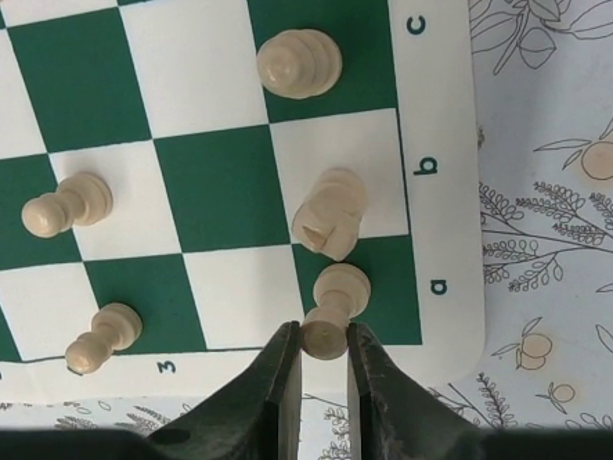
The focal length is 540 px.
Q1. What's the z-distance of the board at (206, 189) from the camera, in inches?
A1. Roughly 6.7 inches from the viewpoint.

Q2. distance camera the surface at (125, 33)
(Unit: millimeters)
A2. It's about 161 millimeters away.

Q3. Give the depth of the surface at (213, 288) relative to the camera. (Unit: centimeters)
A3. I'd say 18.2 centimeters.

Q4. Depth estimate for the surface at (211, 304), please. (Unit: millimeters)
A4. 184 millimeters.

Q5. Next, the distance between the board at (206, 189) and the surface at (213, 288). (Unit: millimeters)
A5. Just about 34 millimeters.

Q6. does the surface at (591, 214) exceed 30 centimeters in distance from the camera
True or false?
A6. false

